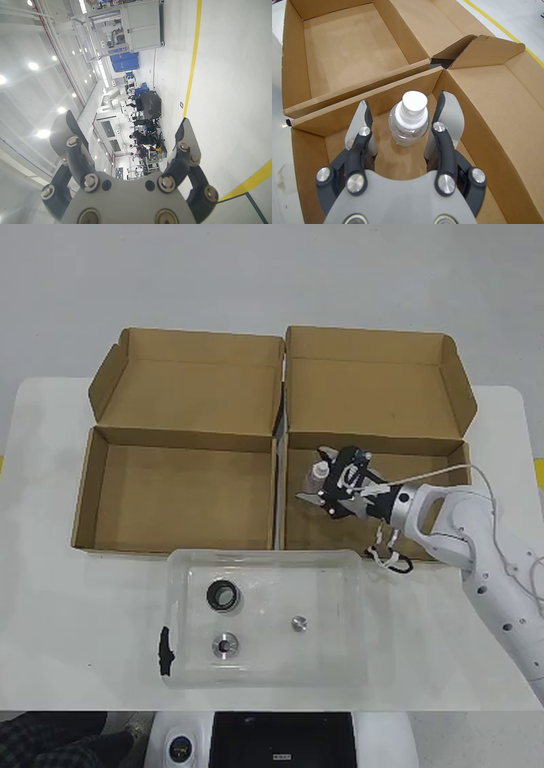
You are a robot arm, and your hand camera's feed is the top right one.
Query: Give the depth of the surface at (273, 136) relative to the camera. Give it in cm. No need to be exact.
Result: around 20 cm
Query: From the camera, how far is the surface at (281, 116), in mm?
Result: around 206 mm
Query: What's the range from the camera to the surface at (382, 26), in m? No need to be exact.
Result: around 0.29 m
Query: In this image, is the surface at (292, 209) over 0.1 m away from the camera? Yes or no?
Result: yes
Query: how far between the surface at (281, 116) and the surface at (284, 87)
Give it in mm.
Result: around 89 mm
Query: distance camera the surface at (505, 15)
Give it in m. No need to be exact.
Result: around 1.47 m
